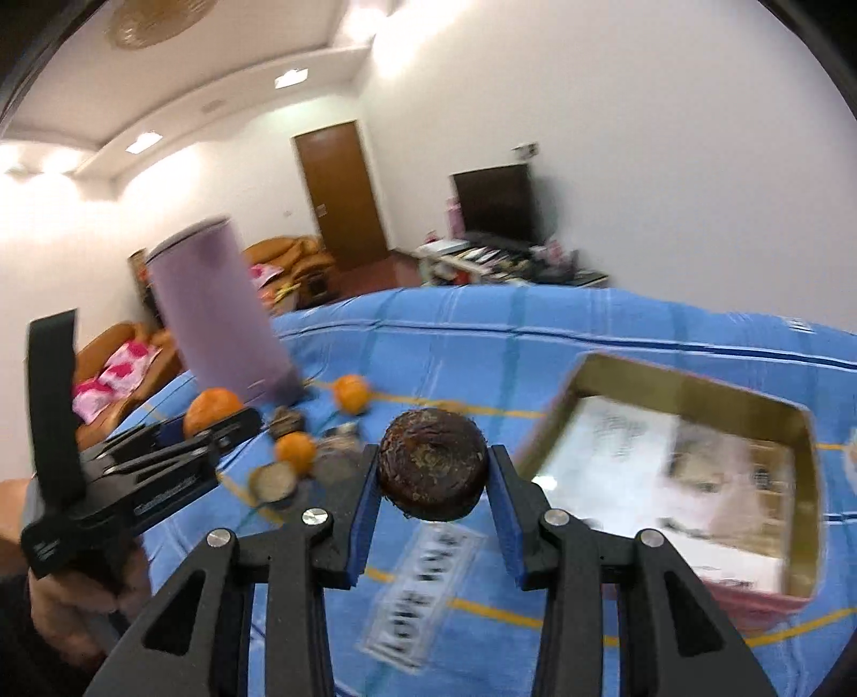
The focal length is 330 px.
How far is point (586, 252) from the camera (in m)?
1.43
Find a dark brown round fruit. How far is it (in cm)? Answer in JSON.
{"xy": [433, 464], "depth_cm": 9.9}
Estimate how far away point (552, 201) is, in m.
1.49
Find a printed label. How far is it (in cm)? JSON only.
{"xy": [422, 584], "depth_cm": 15.5}
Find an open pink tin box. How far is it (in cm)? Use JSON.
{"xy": [691, 456], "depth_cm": 17.5}
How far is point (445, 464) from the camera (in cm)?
9.9
